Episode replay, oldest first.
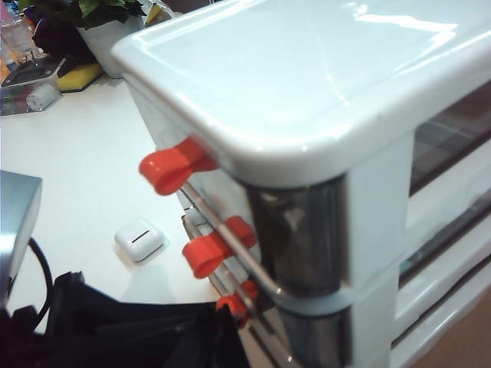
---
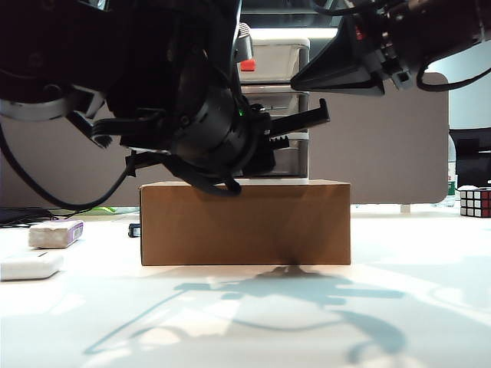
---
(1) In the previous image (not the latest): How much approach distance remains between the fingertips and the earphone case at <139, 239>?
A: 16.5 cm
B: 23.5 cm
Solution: B
